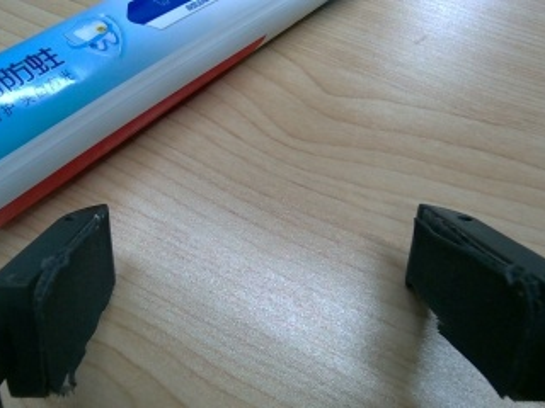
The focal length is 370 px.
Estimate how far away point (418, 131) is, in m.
0.128
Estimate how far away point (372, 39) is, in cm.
15.0
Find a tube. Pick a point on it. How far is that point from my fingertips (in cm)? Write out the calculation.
Where the fingertips would meet: pixel (256, 225), depth: about 11.2 cm
Tube: pixel (79, 94), depth: about 9.9 cm
Forward = object depth - fingertip depth = 9.9 - 11.2 = -1.3 cm
Right of the fingertips: about -4.9 cm
Down from the fingertips: about -3.6 cm
Distance = sqrt(forward^2 + right^2 + down^2) = sqrt((-1.3)^2 + (-4.9)^2 + (-3.6)^2) = 6.2 cm
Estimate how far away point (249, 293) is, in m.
0.102
